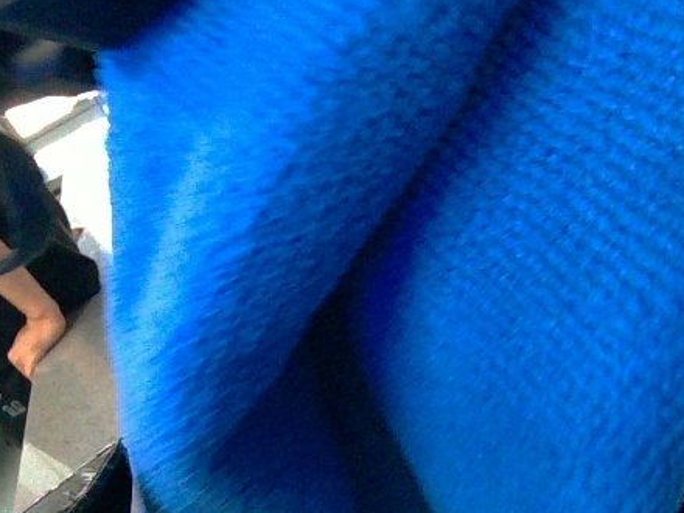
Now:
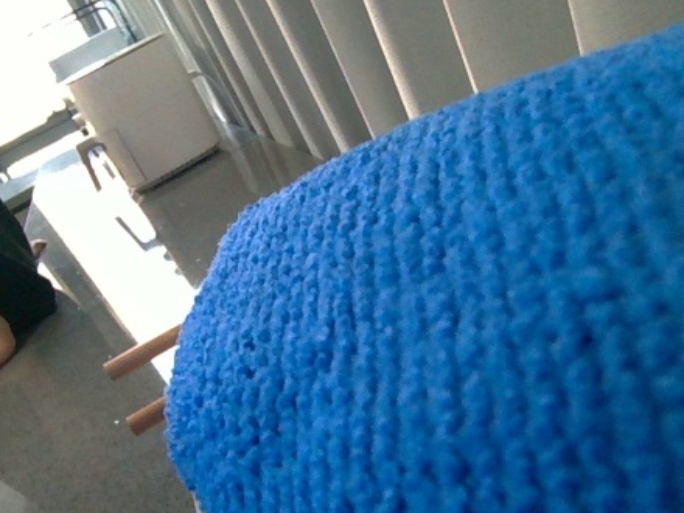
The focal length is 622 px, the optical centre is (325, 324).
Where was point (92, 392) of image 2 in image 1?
hidden
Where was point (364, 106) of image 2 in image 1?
hidden
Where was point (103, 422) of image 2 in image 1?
hidden
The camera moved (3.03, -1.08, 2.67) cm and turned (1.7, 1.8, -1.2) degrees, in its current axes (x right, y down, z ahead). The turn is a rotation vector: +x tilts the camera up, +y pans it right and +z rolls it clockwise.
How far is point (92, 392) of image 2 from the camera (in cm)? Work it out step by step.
Same point in image 1: hidden, so can't triangulate
Depth by eye ≈ 76.7 cm
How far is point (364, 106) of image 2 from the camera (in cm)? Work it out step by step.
Same point in image 1: hidden, so can't triangulate
Depth by eye ≈ 74.0 cm
